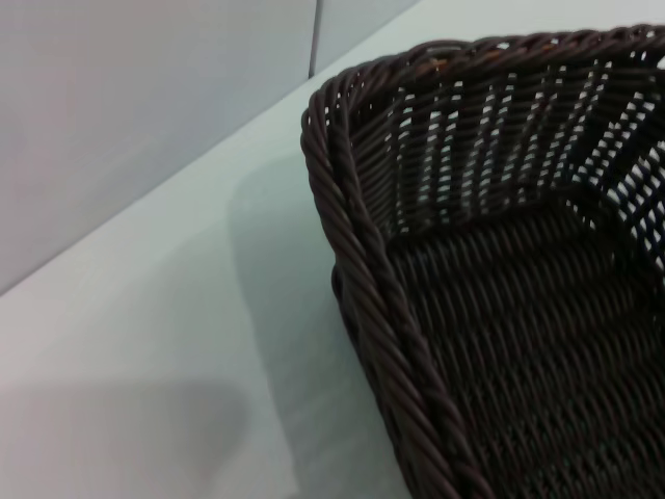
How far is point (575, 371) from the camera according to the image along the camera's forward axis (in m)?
0.351

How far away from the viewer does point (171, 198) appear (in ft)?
1.257

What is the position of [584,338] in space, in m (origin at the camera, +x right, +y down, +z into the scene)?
(0.146, 0.049, 0.361)

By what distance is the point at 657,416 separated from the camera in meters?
0.346

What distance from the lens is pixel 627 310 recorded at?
37.3 cm

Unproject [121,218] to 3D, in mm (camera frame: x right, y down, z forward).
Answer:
(-120, -20, 372)

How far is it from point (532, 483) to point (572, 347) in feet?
0.264

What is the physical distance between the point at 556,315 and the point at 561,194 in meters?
0.082

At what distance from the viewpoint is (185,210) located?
381 millimetres

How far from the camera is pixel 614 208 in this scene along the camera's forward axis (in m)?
0.392

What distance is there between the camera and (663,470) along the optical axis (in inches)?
13.03

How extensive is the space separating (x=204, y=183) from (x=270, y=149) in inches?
1.95

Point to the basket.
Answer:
(499,312)

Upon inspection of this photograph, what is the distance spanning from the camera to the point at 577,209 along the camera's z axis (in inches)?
15.84

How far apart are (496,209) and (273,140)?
0.484ft
